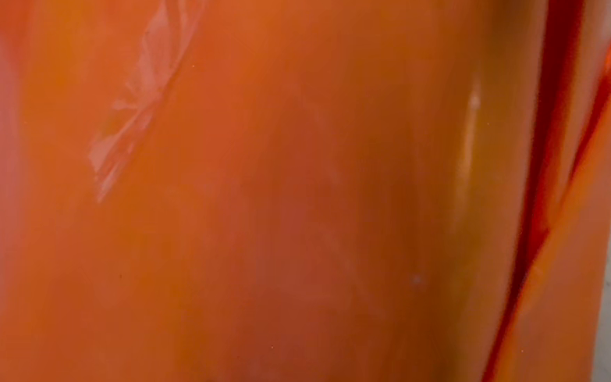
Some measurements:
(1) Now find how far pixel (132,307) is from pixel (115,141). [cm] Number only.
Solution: 3.6
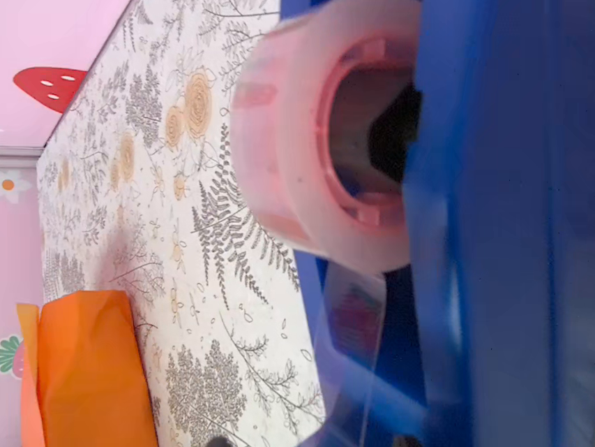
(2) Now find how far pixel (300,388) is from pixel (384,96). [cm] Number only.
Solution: 17.1
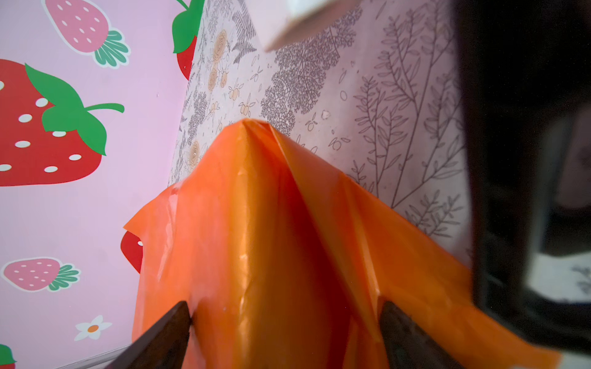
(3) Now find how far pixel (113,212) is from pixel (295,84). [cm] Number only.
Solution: 42.9
